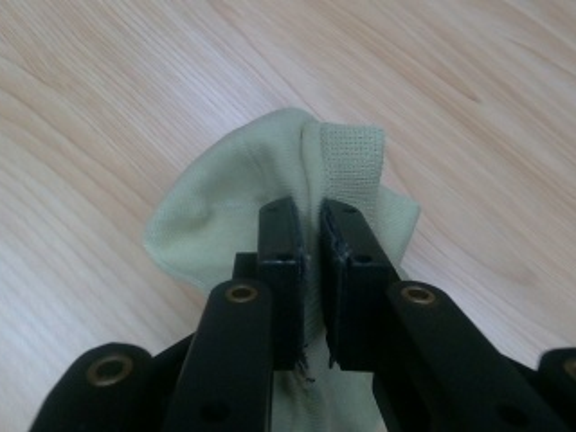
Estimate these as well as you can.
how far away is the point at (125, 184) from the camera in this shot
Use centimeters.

approximately 17.2 cm

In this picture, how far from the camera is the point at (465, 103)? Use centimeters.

approximately 21.2 cm

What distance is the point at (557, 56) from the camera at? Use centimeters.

approximately 23.0 cm

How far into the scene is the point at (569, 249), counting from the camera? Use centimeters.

approximately 19.9 cm

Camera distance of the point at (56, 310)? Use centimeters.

approximately 15.5 cm

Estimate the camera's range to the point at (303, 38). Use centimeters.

approximately 20.6 cm

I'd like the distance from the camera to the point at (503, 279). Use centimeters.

approximately 18.9 cm

